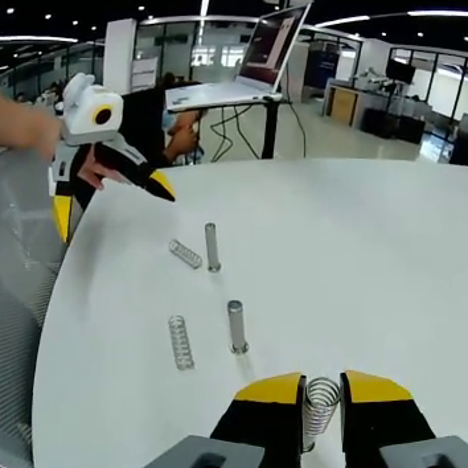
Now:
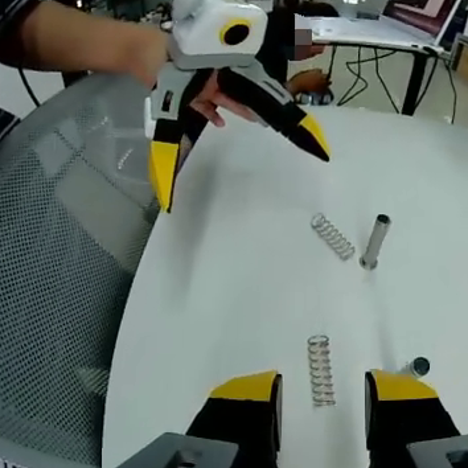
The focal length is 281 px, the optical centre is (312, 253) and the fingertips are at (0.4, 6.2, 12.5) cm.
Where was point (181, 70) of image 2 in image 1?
[70, 146]
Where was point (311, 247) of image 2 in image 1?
[170, 266]
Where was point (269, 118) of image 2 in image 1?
[130, 177]
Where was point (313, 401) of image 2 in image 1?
[178, 367]
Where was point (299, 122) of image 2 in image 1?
[150, 175]
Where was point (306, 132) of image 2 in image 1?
[155, 182]
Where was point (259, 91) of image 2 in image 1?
[122, 157]
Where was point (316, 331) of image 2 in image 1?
[175, 318]
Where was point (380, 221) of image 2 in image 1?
[206, 228]
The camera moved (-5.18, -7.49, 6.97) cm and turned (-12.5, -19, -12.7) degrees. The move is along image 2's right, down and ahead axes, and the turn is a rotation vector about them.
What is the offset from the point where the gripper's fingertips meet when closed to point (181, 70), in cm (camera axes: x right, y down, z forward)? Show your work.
Match in image 1: (70, 146)
Lens distortion: too large to triangulate
Depth by eye ≈ 17.4 cm
Right of the camera ≈ -10.6 cm
Down from the camera ≈ -14.9 cm
Offset = (right, down, depth) - fingertips = (-10.6, -14.9, 17.4) - (0.4, 6.2, 12.5) = (-11.0, -21.1, 4.9) cm
Is that point where the fingertips would close? no
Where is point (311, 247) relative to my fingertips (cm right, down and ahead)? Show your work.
Match in image 1: (170, 266)
Lens distortion: large, but it mostly cancels out here
Without the rotation = (170, 266) rotated by (12.5, 19, 12.7) degrees = (278, 186)
Parallax in y = 186 - 247 = -61 px
Pixels from centre = 186 - 253 = -67 px
Depth = (focal length * move down - pixels from centre * move ahead) / parallax = (281 * (-7.49) - (-67) * 6.97) / (-61) = (-2104.69 - (-466.99)) / (-61) = -1637.7 / (-61) = 26.8 cm
Right of the camera = (x - centre x) * depth / focal length = (311 - 312) * 26.8 / 281 = -0.1 cm
Down from the camera = (y - centre y) * depth / focal length = (247 - 253) * 26.8 / 281 = -0.6 cm
Offset = (right, down, depth) - fingertips = (-0.1, -0.6, 26.8) - (0.4, 6.2, 12.5) = (-0.5, -6.8, 14.3) cm
Is that point where the fingertips would close? no
